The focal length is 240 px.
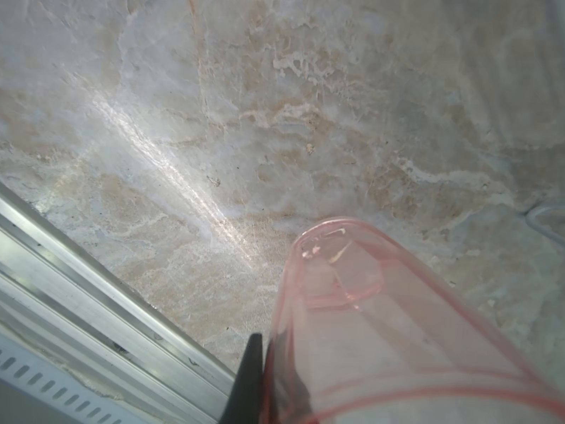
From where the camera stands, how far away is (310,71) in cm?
12.9

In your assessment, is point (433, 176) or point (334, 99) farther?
point (433, 176)

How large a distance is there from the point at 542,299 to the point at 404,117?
0.194m

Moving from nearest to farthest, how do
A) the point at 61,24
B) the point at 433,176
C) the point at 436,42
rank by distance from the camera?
the point at 61,24, the point at 436,42, the point at 433,176

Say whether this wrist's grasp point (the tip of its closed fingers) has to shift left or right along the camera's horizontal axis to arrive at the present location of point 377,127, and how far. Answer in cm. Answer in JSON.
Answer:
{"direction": "right", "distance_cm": 6.3}

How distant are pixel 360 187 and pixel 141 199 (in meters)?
0.138

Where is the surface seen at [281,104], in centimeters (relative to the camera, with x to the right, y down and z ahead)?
(-0.1, -5.6, 13.3)

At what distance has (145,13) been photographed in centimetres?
11.1

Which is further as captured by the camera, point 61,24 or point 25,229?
point 25,229

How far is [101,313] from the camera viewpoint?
16.7cm

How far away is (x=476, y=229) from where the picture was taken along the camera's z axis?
0.177 meters

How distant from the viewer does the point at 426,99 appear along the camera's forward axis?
0.142 metres

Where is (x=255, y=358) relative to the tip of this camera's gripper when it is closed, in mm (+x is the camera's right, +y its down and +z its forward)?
(-2, -6, -17)

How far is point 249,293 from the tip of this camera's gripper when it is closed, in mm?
82

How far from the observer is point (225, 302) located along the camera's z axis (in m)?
0.174

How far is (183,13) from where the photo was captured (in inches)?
4.46

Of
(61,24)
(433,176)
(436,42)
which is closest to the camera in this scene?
(61,24)

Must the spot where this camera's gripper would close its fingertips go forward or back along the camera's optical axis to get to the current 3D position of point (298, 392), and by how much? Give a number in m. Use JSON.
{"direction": "back", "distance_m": 0.029}

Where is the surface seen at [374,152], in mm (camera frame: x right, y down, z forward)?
(56, -34, 149)

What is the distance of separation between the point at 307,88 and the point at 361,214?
82mm

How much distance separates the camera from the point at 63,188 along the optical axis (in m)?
0.134

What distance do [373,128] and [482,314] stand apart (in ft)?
0.589

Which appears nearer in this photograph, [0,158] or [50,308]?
[0,158]

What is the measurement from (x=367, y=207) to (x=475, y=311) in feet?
0.449

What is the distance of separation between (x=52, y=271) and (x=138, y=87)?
13.1 cm

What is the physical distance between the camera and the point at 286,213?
0.156 meters

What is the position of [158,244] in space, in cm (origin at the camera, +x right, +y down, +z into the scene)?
(-8.3, 2.0, 15.3)
